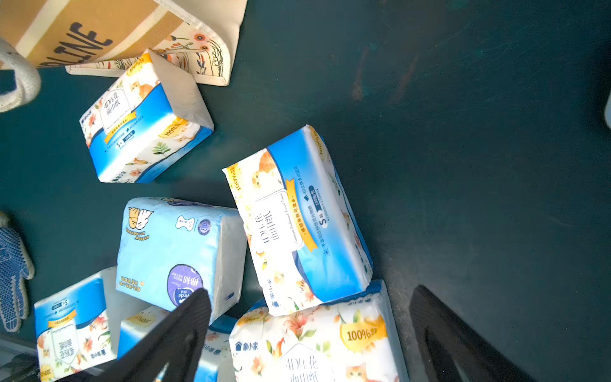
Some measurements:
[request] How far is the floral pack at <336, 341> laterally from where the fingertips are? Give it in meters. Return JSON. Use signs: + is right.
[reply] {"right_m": 0.021}
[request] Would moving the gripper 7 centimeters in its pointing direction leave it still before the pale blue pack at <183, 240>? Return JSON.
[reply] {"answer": true}
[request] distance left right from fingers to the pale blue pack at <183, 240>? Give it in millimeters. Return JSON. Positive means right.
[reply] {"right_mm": -126}
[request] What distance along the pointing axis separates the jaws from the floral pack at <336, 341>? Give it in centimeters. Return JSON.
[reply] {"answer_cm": 2.8}
